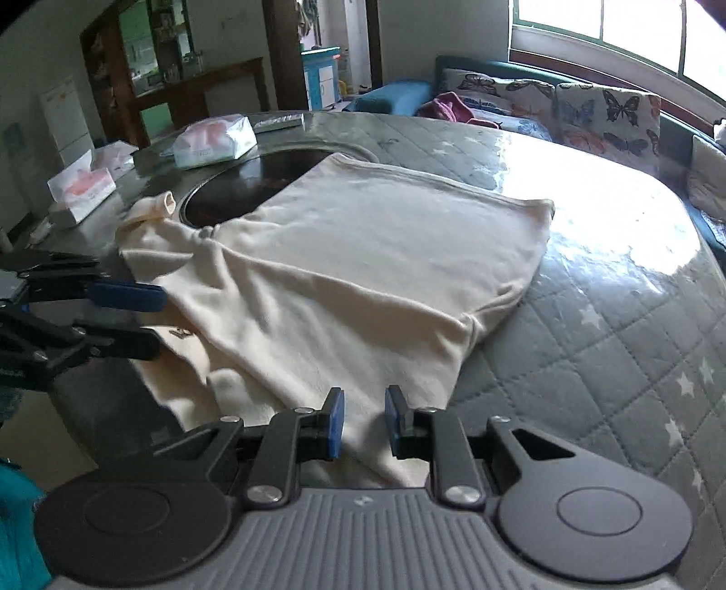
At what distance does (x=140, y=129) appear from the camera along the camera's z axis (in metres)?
2.378

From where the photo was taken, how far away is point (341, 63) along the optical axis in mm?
3032

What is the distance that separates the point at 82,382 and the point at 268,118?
0.674m

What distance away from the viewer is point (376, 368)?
0.625 ft

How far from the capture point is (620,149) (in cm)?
116.8

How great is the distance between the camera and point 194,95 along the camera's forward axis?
77.42 inches

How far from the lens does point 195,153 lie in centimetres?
45.1

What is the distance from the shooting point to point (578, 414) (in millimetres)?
172

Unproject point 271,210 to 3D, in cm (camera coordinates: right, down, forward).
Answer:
(-9.7, -10.9, 33.6)

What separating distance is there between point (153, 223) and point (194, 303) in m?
0.188

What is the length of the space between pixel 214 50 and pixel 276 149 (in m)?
2.358

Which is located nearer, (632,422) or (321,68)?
(632,422)

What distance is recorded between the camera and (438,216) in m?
0.309

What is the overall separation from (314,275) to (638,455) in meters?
0.252

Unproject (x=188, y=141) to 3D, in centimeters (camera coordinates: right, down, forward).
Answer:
(-28.3, -28.0, 44.4)

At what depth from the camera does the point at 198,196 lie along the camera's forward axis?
409 millimetres

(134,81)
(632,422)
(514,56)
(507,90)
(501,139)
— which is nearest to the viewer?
(632,422)

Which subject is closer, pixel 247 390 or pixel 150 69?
pixel 247 390

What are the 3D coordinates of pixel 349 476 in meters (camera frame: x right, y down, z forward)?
(-0.006, 0.073, 0.140)

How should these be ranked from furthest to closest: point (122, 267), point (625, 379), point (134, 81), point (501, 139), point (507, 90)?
point (134, 81) → point (507, 90) → point (501, 139) → point (122, 267) → point (625, 379)

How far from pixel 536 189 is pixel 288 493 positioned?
1.379 feet

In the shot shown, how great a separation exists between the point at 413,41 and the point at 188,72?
1589 millimetres
